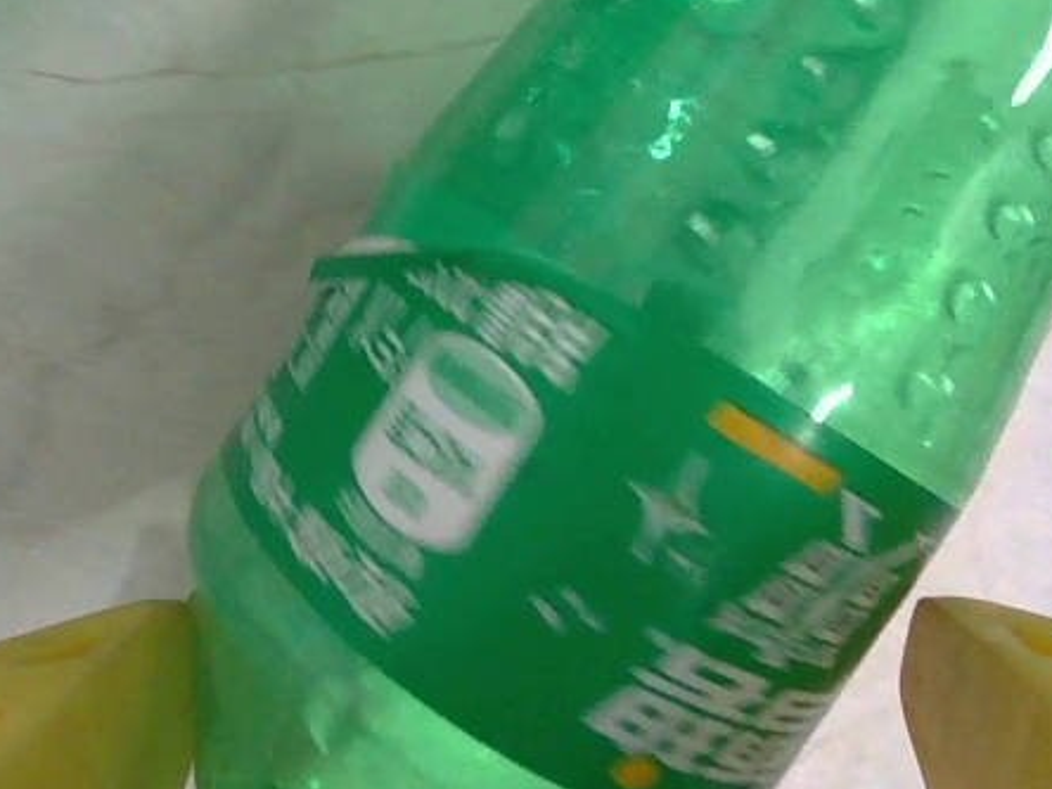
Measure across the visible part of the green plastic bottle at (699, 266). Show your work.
Real size ≈ 5.5 cm
Edges: (451, 102), (988, 458)
Apparent size = √((988 - 451)² + (458 - 102)²) = 644 px
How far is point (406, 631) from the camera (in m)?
0.068
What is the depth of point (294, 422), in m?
0.076
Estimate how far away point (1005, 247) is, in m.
0.071
